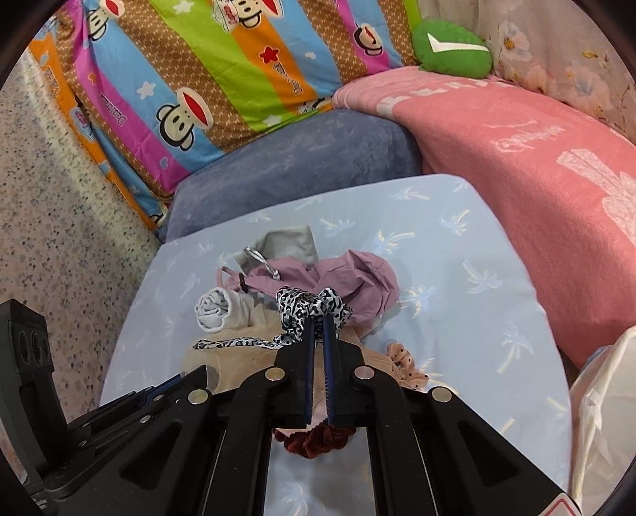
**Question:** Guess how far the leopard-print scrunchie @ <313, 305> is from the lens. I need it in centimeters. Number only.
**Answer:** 14.4

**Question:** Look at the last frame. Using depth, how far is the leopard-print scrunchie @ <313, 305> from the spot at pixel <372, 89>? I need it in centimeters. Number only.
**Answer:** 82.5

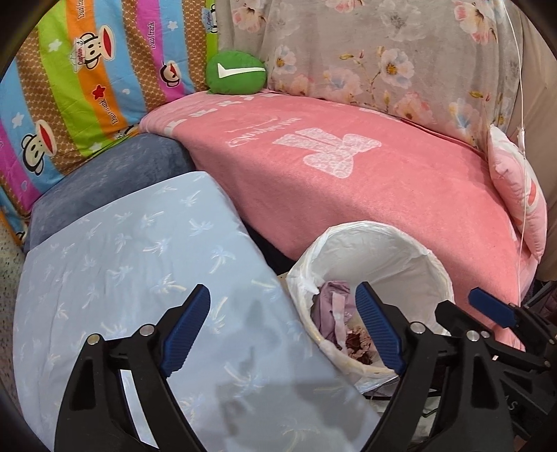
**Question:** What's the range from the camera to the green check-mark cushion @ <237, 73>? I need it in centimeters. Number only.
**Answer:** 93.8

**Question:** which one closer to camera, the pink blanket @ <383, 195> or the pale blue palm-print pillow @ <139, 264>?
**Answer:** pale blue palm-print pillow

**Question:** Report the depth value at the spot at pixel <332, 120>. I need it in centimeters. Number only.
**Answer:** 65.8

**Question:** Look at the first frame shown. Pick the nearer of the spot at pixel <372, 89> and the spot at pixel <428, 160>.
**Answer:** spot at pixel <428, 160>

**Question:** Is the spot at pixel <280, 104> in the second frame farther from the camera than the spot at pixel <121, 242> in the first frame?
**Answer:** yes

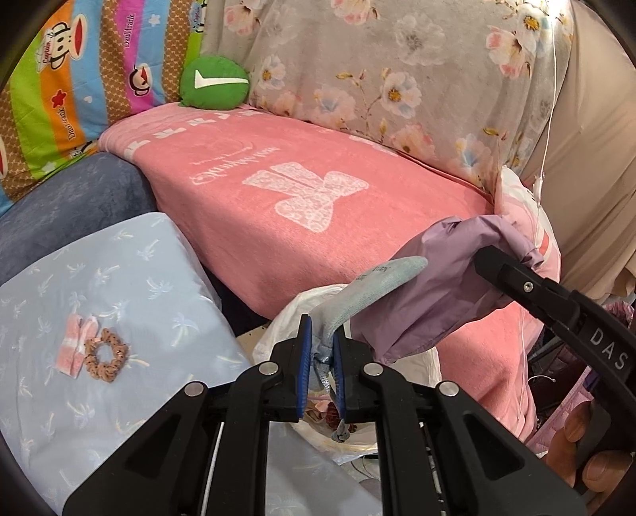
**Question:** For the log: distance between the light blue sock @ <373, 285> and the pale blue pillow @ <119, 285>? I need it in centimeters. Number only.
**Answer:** 39.1

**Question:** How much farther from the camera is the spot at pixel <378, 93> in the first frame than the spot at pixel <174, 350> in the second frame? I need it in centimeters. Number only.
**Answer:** 55.1

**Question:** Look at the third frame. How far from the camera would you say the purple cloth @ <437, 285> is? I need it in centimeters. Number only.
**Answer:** 13.2

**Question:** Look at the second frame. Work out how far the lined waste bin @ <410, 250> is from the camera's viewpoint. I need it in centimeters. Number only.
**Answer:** 32.4

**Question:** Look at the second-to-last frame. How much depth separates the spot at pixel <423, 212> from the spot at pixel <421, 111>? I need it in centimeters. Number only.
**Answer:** 31.9

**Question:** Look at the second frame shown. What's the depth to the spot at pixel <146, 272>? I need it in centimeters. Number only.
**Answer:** 28.5

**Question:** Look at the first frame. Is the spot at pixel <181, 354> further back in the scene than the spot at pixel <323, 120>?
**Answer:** no

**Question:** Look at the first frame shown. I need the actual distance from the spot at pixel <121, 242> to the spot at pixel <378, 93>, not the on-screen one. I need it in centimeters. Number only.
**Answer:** 98.3

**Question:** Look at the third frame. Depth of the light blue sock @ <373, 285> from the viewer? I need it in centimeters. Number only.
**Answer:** 12.0

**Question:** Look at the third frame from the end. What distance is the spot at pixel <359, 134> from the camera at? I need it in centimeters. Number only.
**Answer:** 57.1

